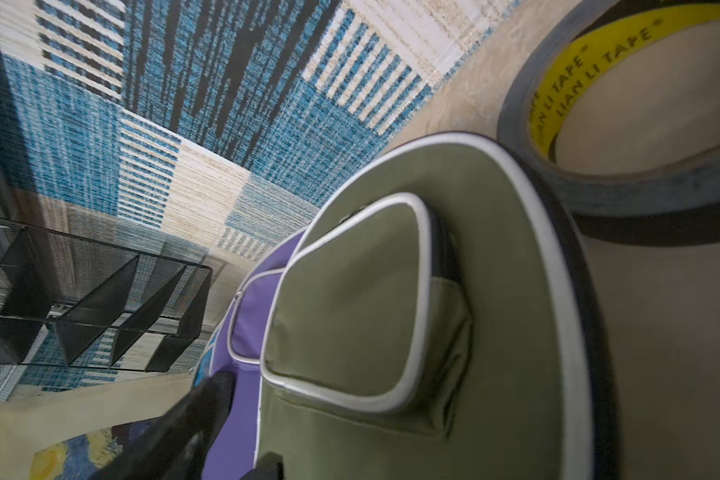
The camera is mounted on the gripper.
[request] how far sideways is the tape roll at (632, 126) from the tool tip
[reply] 12.6cm to the right
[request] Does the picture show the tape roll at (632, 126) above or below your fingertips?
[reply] above
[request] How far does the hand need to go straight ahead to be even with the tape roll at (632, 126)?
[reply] 6.6cm
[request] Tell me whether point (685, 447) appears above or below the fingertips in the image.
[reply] below
